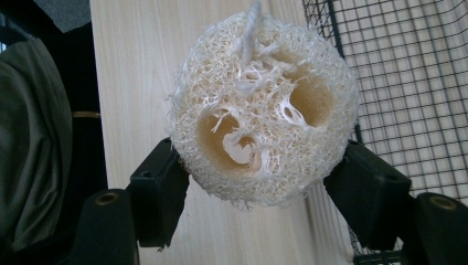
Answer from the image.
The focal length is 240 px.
To fit around the loofah sponge, the fingers should spread 2.2 inches.
From the viewpoint of this photo, the loofah sponge is 2.9 inches away.
